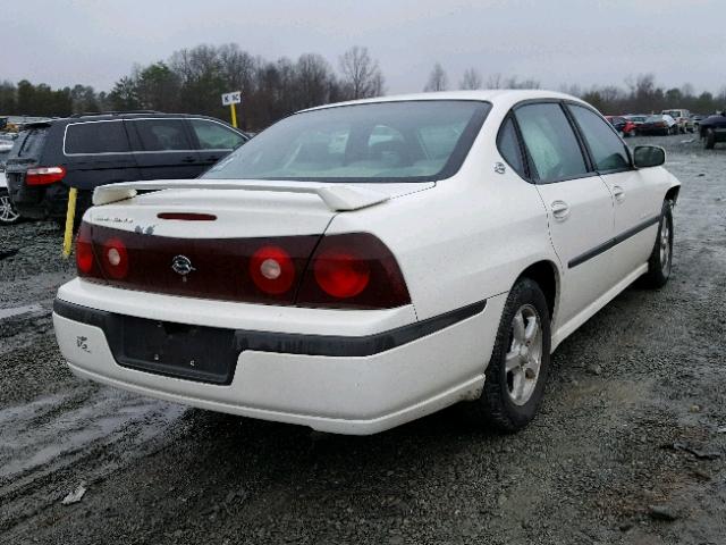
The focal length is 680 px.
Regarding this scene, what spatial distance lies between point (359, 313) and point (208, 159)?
7.98 meters

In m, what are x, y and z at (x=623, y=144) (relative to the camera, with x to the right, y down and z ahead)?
(1.74, -0.85, 4.53)

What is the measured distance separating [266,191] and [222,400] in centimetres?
75

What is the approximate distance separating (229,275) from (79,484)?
3.72 ft

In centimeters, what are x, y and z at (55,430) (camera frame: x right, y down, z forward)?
(-145, 75, 320)

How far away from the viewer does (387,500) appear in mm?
2500

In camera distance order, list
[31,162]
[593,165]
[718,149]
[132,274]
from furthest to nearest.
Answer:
[718,149]
[31,162]
[593,165]
[132,274]

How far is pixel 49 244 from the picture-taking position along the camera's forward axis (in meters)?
9.16

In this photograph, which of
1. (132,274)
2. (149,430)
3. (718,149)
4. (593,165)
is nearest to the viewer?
(132,274)

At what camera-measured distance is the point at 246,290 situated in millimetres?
2311

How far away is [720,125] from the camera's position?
1032 inches

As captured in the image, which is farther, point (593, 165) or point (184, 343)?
point (593, 165)

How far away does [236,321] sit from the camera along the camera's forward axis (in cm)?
226

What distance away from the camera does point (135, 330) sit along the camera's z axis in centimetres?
253

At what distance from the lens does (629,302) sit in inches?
196

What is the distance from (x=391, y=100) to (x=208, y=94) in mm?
71409

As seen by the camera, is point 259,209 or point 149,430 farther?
point 149,430

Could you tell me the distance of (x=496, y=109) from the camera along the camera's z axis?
3154mm

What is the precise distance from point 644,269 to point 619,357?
50.2 inches

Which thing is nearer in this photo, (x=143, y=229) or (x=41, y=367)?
(x=143, y=229)

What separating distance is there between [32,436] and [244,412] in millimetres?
1426

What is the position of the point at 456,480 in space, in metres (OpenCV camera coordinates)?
(0.36, 0.80, 2.61)

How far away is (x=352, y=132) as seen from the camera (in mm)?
3275
